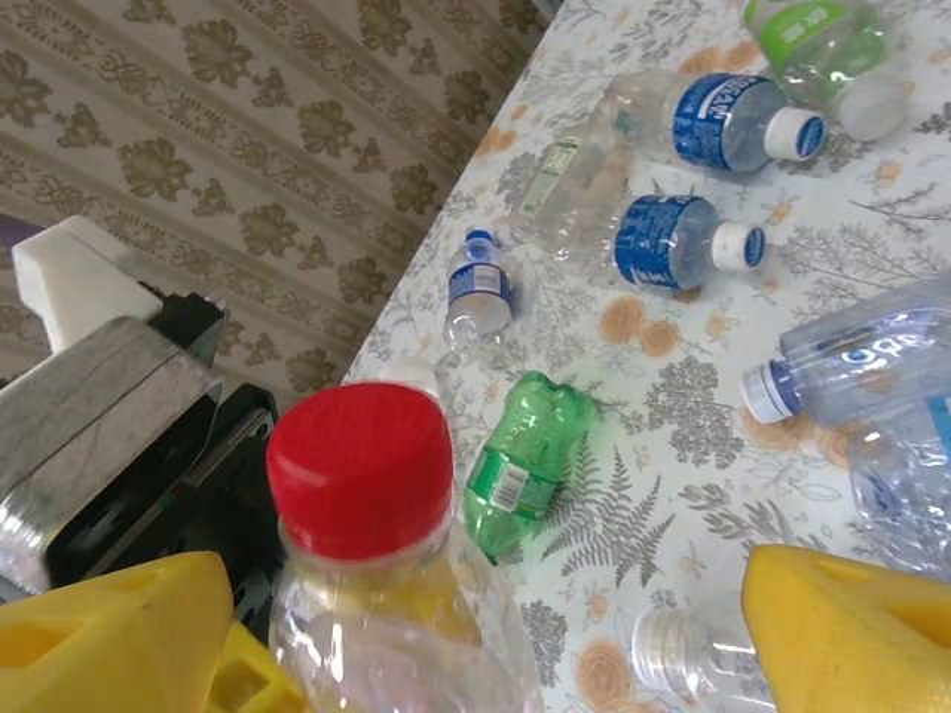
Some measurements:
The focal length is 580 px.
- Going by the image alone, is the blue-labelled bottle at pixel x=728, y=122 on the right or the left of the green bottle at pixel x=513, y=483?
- Right
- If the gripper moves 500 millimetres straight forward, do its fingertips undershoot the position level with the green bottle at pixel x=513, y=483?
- No
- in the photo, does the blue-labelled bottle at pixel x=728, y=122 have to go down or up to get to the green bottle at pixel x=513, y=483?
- Down
